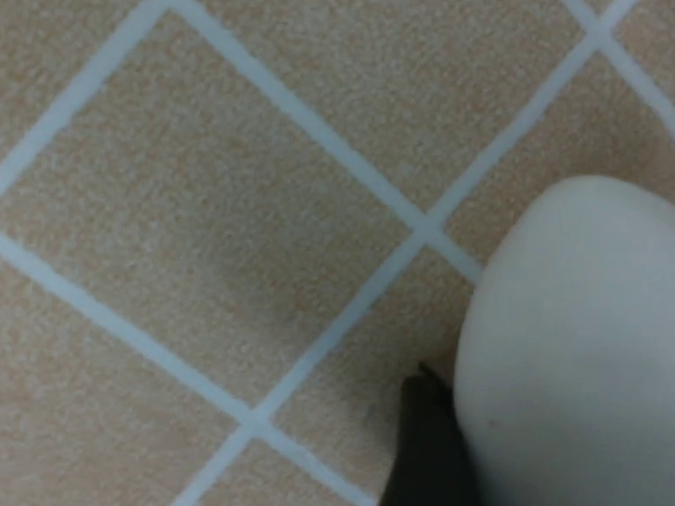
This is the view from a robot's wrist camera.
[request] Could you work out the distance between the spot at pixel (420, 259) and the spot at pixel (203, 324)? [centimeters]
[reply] Close to 4 cm.
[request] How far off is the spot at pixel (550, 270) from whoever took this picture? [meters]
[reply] About 0.10 m from the camera.
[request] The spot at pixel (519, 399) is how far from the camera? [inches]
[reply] About 4 in.
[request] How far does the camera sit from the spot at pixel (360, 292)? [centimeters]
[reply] I'd estimate 13 cm.
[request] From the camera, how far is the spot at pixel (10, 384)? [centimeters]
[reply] I'd estimate 12 cm.
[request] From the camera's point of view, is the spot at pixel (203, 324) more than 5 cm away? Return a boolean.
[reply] True
